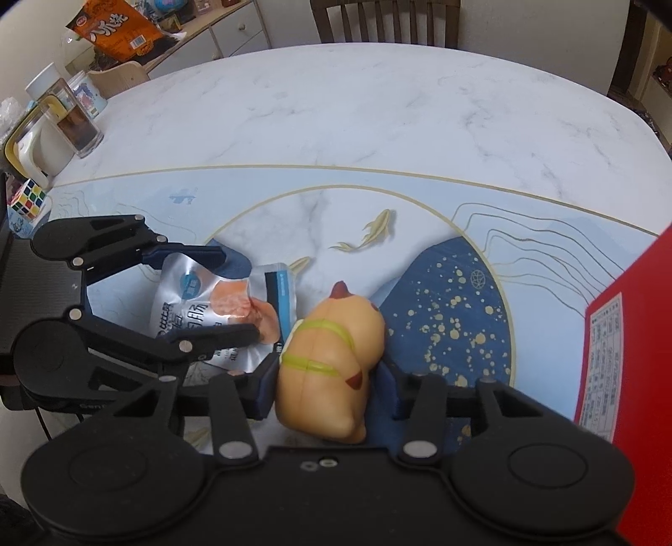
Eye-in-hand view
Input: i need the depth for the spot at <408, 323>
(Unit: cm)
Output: 19 centimetres
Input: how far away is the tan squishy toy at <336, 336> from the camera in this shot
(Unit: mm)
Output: 124 millimetres
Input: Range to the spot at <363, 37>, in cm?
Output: 77 centimetres
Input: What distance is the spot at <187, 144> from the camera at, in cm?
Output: 32 centimetres
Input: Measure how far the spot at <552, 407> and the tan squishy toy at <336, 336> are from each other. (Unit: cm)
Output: 14 centimetres
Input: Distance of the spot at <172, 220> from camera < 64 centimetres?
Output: yes
